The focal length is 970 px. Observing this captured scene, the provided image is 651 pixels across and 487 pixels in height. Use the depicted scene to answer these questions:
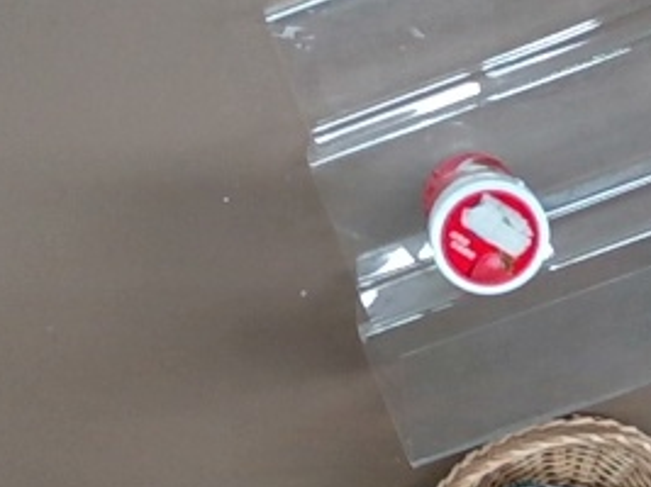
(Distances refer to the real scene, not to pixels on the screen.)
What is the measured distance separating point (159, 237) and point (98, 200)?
4.2cm

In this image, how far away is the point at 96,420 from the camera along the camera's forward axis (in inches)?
25.20

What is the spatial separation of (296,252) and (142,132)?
11.7 centimetres

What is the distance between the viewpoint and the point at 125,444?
0.643 m

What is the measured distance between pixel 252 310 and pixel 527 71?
0.225m

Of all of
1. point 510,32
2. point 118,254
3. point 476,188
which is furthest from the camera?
point 118,254

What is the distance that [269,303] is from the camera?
61.2cm

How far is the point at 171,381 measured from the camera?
0.630 m

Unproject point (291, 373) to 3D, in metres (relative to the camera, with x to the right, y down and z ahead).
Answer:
(-0.021, 0.083, 0.623)

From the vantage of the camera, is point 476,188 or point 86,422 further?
point 86,422

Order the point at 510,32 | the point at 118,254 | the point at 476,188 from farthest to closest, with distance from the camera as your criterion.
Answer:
the point at 118,254, the point at 510,32, the point at 476,188

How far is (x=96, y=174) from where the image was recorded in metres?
0.597

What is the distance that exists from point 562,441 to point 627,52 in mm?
246

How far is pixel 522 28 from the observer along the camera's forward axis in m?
0.554

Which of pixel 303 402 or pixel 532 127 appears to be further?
pixel 303 402

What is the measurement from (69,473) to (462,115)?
344 mm

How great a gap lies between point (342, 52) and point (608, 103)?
0.530ft

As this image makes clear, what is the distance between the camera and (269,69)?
0.573 metres

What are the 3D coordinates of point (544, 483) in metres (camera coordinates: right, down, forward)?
(0.141, 0.155, 0.615)

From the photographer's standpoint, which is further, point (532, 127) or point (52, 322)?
point (52, 322)

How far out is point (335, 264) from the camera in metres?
0.604

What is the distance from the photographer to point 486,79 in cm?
55.9

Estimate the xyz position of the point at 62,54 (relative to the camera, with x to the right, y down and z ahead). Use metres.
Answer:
(-0.153, -0.111, 0.579)
